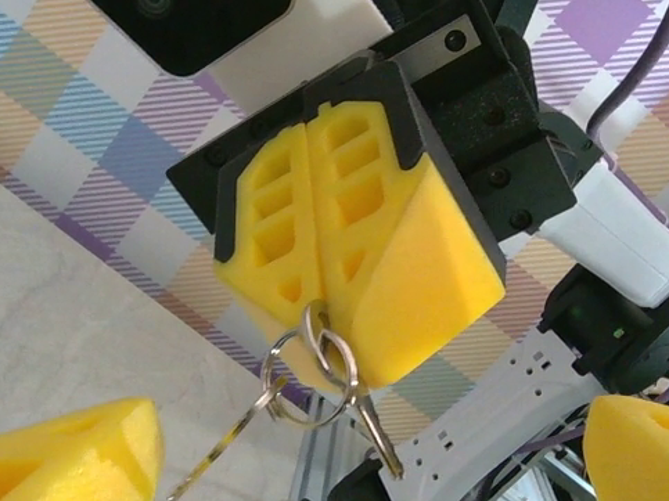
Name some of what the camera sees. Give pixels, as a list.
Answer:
- key ring [317,363]

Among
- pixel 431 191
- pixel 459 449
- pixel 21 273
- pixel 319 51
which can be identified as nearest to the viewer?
pixel 431 191

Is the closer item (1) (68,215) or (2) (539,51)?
(2) (539,51)

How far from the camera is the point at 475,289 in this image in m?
0.099

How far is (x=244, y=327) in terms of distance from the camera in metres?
0.807

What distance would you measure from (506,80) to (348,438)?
2.325ft

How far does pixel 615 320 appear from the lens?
40.7 centimetres

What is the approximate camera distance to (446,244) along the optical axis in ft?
0.311

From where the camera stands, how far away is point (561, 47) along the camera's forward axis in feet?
2.149

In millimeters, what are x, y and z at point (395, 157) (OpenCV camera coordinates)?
(12, -18, 103)

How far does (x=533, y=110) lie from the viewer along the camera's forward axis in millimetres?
146

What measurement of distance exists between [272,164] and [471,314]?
2.26 inches

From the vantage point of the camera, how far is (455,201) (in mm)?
98

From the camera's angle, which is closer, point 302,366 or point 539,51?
point 302,366

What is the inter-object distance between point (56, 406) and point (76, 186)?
1.188 ft

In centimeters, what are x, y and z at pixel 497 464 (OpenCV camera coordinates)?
(13.3, 17.4, 44.3)

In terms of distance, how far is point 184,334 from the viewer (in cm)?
72.1

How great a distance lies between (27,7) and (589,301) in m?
0.756
